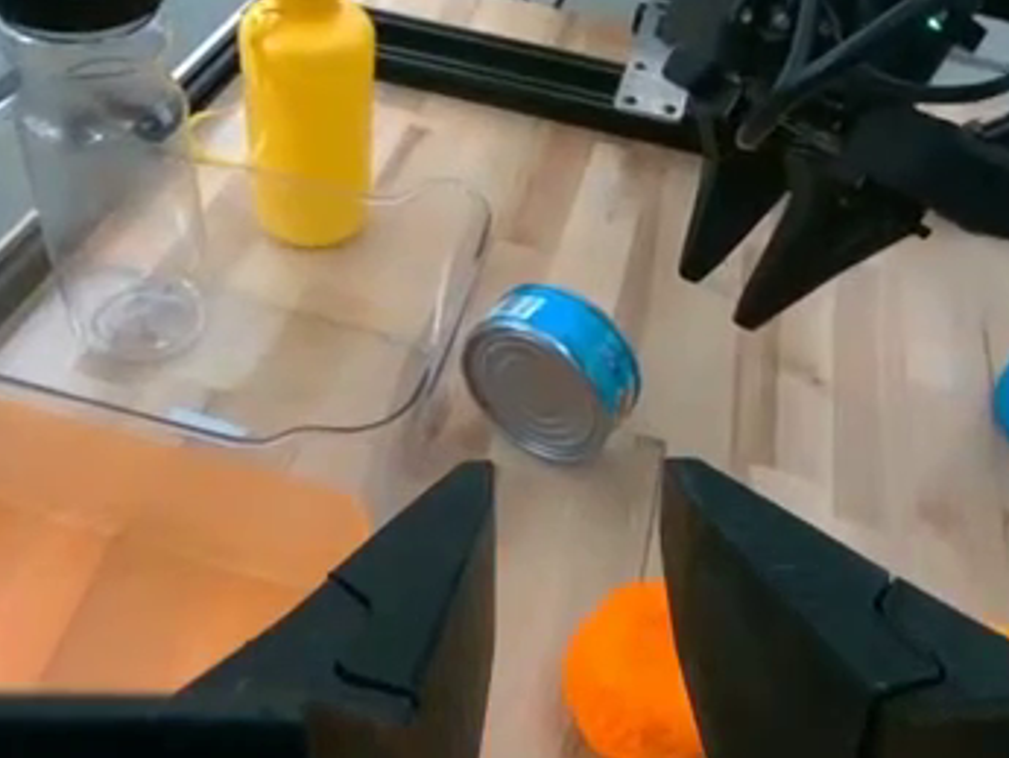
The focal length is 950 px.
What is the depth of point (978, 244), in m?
0.655
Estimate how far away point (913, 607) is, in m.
0.070
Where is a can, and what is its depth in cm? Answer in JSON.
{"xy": [545, 361], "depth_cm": 43.3}
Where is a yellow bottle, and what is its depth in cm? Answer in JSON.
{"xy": [305, 30], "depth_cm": 49.0}
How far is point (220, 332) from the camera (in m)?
0.523
